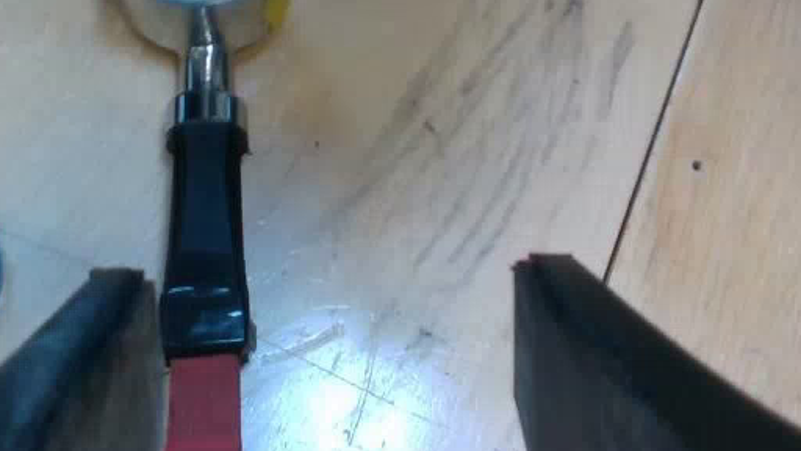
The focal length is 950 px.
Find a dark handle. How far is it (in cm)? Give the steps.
Pixel: (204, 299)
Opposite edges: (201, 121), (205, 354)
Apparent size = sqrt((205 - 201)^2 + (354 - 121)^2) = 233 px
Real size ≈ 6.9 cm
Distance = focal length * real size / apparent size = 950 * 6.9 / 233 = 28.1 cm
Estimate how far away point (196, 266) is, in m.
0.271
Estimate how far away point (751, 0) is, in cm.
35.3
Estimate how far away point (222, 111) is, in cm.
29.1
